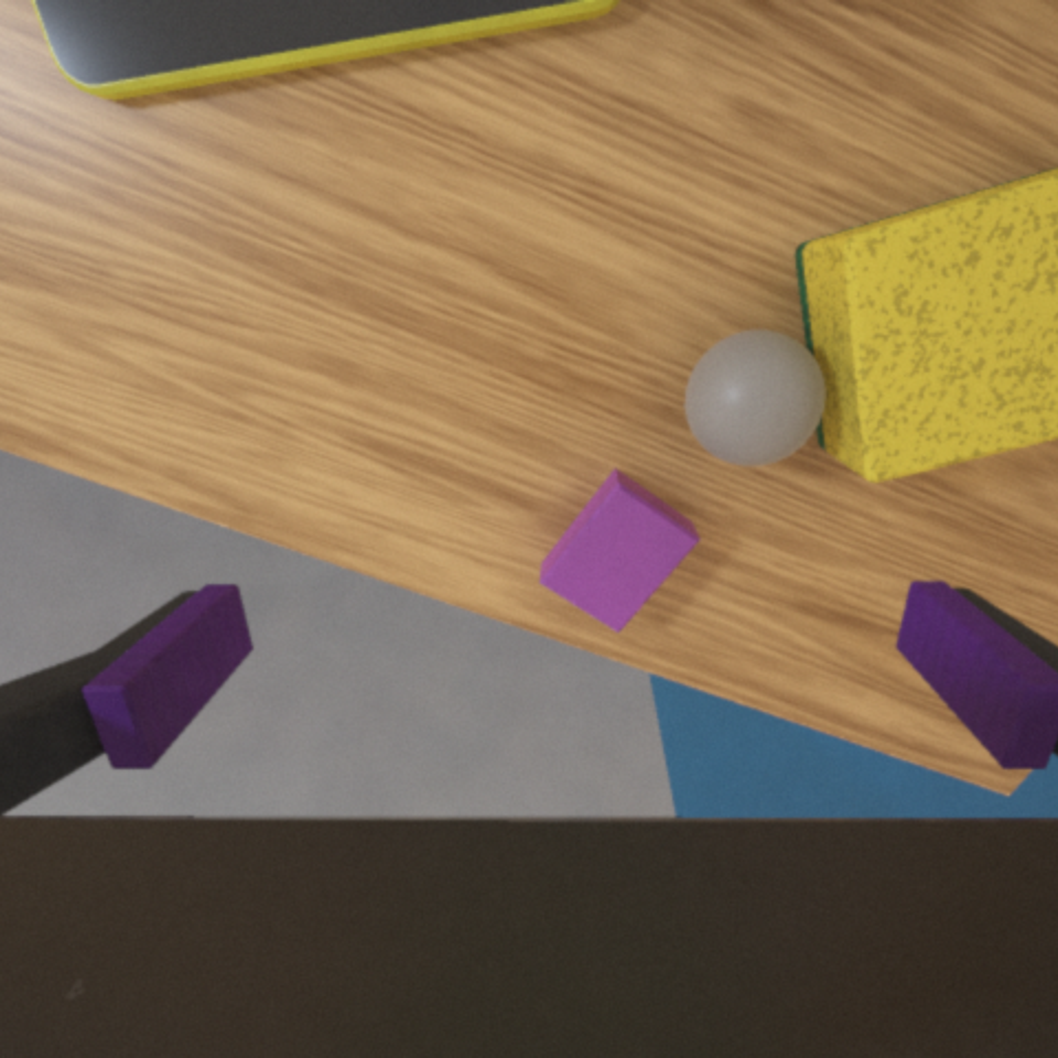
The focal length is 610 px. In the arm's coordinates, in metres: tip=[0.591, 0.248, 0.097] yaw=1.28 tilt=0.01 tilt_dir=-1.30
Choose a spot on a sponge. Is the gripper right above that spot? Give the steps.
Sponge: at (1043, 305)
Where the gripper would land: (573, 434)
Offset right in the picture ≈ 0.118 m
Offset up in the picture ≈ 0.041 m
Picture right, in the arm's axes = (cos(yaw), sin(yaw)) = (cos(1.28), sin(1.28)) = (0.287, 0.958)
Picture up, in the arm's axes = (-sin(yaw), cos(yaw)) = (-0.958, 0.287)
Move = offset right × picture right + offset up × picture up = 0.118 × (0.287, 0.958) + 0.041 × (-0.958, 0.287) = (-0.005, 0.125) m
New position = tip + move = (0.591, 0.248) + (-0.005, 0.125) = (0.586, 0.373) m
Length of the move = √((-0.005)² + 0.125²) = 0.125 m
Lined up (within 0.02 m)? 0.125 ≥ 0.02, so no
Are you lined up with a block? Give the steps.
Block: at (618, 552)
Where the gripper would land: (573, 434)
Offset right in the picture ≈ 0.015 m
Offset up in the picture ≈ -0.036 m
Picture right, in the arm's axes = (cos(yaw), sin(yaw)) = (cos(1.28), sin(1.28)) = (0.287, 0.958)
Picture up, in the arm's axes = (-sin(yaw), cos(yaw)) = (-0.958, 0.287)
Move = offset right × picture right + offset up × picture up = 0.015 × (0.287, 0.958) + (-0.036) × (-0.958, 0.287) = (0.039, 0.004) m
New position = tip + move = (0.591, 0.248) + (0.039, 0.004) = (0.630, 0.252) m
Length of the move = √(0.039² + 0.004²) = 0.039 m
Lined up (within 0.02 m)? 0.039 ≥ 0.02, so no
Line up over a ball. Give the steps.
Ball: at (754, 397)
Where the gripper would land: (573, 434)
Offset right in the picture ≈ 0.049 m
Offset up in the picture ≈ 0.019 m
Picture right, in the arm's axes = (cos(yaw), sin(yaw)) = (cos(1.28), sin(1.28)) = (0.287, 0.958)
Picture up, in the arm's axes = (-sin(yaw), cos(yaw)) = (-0.958, 0.287)
Move = offset right × picture right + offset up × picture up = 0.049 × (0.287, 0.958) + 0.019 × (-0.958, 0.287) = (-0.004, 0.052) m
New position = tip + move = (0.591, 0.248) + (-0.004, 0.052) = (0.587, 0.300) m
Length of the move = √((-0.004)² + 0.052²) = 0.052 m
Lined up to begin with (within 0.02 m)? 0.052 ≥ 0.02, so no
